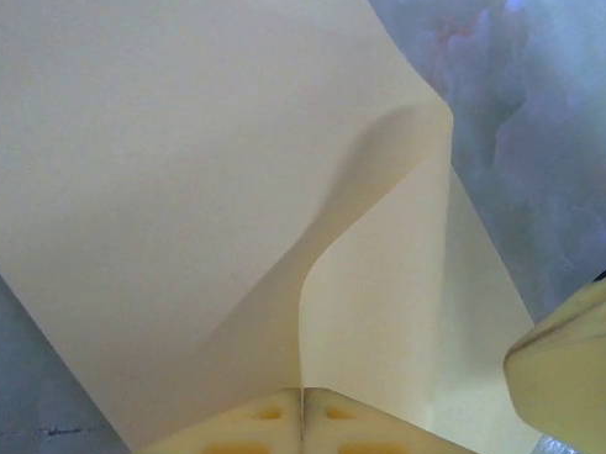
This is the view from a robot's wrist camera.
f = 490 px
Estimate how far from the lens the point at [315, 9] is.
11.1 centimeters

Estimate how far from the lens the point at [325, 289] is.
10.5 centimeters

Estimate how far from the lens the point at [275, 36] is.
10.5 centimeters

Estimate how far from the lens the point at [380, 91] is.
11.7 centimeters

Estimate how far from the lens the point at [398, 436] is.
7.1 centimeters

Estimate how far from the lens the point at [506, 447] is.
12.7 centimeters

